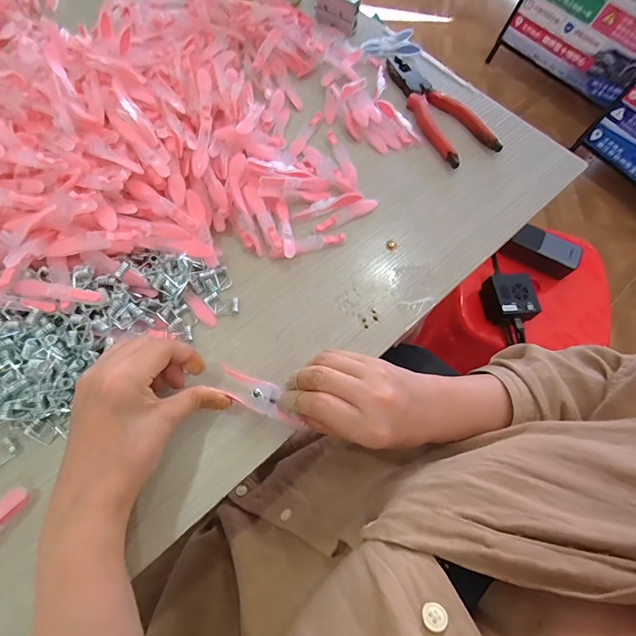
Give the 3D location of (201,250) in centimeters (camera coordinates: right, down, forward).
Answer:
(-10.6, -6.1, 34.1)

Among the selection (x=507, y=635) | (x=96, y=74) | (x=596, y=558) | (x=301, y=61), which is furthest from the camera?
(x=301, y=61)

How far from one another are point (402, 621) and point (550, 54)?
1.956 meters

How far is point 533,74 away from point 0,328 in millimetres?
1968

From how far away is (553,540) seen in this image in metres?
0.184

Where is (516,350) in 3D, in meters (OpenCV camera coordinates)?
(0.193, 0.032, 0.368)

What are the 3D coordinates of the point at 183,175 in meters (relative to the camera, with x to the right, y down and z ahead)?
(-0.131, -0.139, 0.369)

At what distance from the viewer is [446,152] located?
40.1 centimetres

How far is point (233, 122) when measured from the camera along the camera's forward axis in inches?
15.77

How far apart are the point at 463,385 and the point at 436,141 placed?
267 mm

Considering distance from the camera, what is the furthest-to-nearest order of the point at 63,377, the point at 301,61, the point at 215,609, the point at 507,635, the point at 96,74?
1. the point at 301,61
2. the point at 96,74
3. the point at 215,609
4. the point at 63,377
5. the point at 507,635

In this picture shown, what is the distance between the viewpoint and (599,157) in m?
1.352

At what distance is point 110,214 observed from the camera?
32.2 cm

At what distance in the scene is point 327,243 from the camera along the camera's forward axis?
1.208 feet

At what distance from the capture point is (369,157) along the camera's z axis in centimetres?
41.3

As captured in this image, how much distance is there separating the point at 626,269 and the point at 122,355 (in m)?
1.584

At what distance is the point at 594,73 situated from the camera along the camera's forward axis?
4.657 ft

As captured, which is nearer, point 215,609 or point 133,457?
point 133,457

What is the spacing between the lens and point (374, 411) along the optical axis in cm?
25.5

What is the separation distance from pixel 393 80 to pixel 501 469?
0.443m

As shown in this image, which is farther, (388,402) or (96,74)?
(96,74)

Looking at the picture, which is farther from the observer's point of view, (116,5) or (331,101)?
(116,5)

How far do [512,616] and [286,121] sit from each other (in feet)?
1.529
